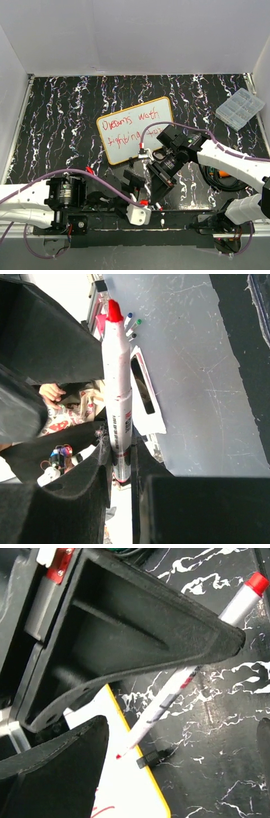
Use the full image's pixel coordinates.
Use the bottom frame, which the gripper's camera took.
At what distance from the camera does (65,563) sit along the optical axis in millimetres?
129

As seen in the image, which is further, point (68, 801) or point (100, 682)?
point (100, 682)

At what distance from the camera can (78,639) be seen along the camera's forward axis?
152 millimetres

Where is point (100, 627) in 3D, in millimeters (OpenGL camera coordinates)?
(-16, 28, -147)

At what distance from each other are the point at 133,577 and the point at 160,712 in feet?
0.238

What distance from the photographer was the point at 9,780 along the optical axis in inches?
2.82

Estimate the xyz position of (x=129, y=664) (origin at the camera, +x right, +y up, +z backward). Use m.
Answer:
(-0.002, 0.010, -0.148)

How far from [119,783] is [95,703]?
0.122 metres

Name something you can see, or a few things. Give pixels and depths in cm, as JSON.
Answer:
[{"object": "marker", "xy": [188, 674], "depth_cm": 14.5}]

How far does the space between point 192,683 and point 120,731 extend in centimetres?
12.5

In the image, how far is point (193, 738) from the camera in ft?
1.197

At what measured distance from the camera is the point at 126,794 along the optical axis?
372mm

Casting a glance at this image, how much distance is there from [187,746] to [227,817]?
101mm

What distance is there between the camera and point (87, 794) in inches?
4.61

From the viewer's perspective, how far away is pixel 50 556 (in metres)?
0.127

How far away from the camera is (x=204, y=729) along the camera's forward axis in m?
0.353

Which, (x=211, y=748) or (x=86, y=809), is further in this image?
(x=211, y=748)

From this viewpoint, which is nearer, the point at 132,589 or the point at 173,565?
the point at 132,589
